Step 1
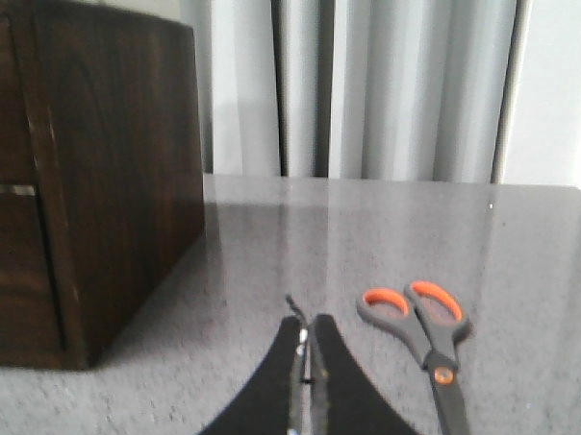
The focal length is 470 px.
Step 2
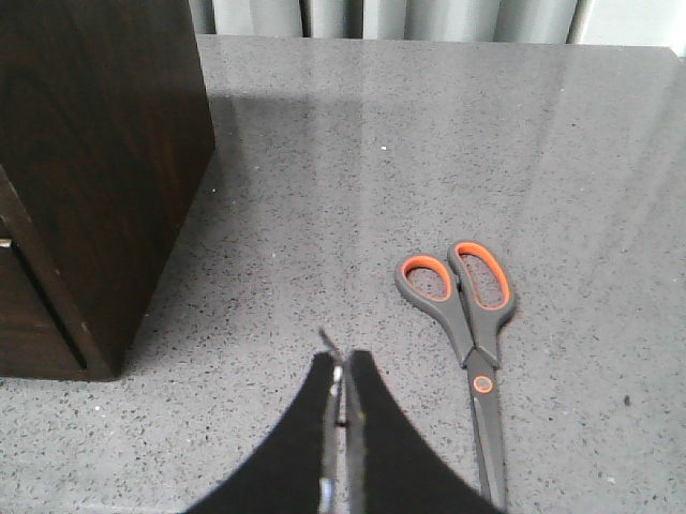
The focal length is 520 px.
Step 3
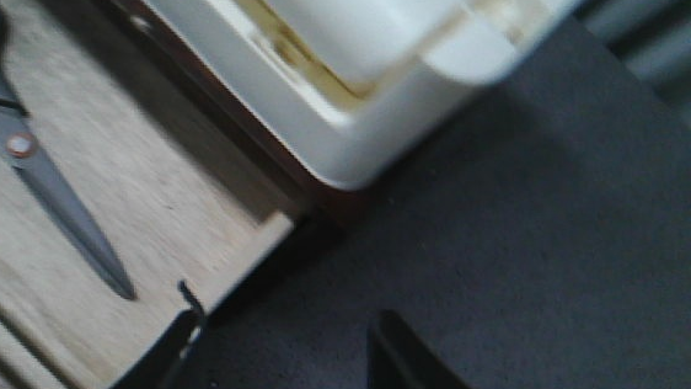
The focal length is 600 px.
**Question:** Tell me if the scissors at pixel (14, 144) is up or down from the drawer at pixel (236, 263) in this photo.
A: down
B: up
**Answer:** B

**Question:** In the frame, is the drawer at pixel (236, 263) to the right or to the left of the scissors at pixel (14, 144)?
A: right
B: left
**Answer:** A

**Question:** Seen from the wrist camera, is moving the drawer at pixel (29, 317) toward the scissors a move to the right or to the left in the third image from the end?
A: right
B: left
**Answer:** A

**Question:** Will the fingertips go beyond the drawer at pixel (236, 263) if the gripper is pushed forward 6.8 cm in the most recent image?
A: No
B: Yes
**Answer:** A

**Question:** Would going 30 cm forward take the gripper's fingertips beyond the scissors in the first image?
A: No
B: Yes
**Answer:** B

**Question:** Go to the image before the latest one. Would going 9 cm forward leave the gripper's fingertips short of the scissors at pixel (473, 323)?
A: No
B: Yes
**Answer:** B

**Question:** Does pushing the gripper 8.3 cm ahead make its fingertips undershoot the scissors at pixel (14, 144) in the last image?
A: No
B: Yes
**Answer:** B

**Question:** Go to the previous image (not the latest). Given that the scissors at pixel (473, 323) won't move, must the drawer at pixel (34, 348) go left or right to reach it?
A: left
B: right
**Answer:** B

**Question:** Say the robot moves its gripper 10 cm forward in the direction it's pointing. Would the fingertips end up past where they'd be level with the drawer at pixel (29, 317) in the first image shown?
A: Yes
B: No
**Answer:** B

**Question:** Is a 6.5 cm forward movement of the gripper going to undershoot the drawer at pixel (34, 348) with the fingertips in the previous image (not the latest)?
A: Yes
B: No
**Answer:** A

